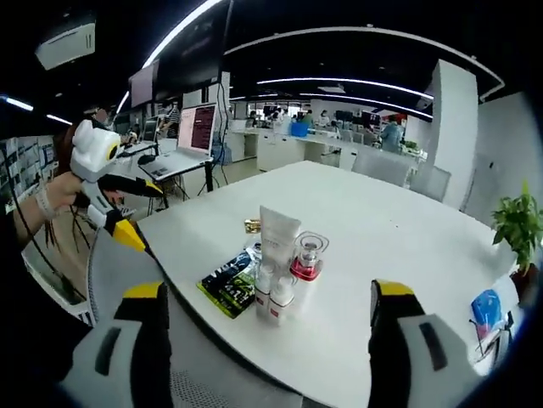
1. For my depth test, please say which of the spot at pixel (201, 246) and the spot at pixel (180, 314) is the farther object.
The spot at pixel (201, 246).
2. How much is the distance from the spot at pixel (325, 295) to the tall white tube at (277, 234)?
Around 19 centimeters.
3. Guess how far the tall white tube at (277, 234) is from the lens.
Around 23 centimeters.
4. i need the depth for the spot at pixel (358, 290)
Around 31 centimeters.
5. Compute the depth of the spot at pixel (165, 262) in camera coordinates.
Around 36 centimeters.
6. Which one is deeper in the image, the spot at pixel (310, 209) or the spot at pixel (325, 295)?
The spot at pixel (310, 209).
7. How far does the spot at pixel (147, 77) lie from the point of view of this shot?
Around 92 centimeters.
